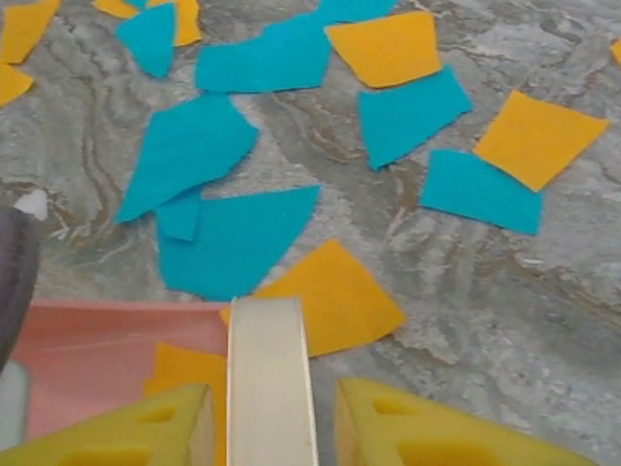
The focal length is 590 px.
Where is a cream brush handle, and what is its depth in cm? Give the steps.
Position in the image: (268, 374)
Endpoints: (227, 390), (312, 390)
Size in the image = 312 - 227 = 85 px
True size ≈ 1.4 cm
Distance = focal length × true size / size in the image = 590 × 1.4 / 85 = 9.7 cm
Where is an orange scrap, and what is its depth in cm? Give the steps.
Position in the image: (333, 291)
Endpoints: (292, 265), (363, 344)
Size in the image = √((363 - 292)² + (344 - 265)²) = 106 px
True size ≈ 4.9 cm
Distance = focal length × true size / size in the image = 590 × 4.9 / 106 = 27.3 cm
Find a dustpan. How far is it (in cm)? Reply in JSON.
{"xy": [106, 351], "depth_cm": 26.8}
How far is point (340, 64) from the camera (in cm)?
35.0
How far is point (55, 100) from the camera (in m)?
0.36
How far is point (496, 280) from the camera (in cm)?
26.8
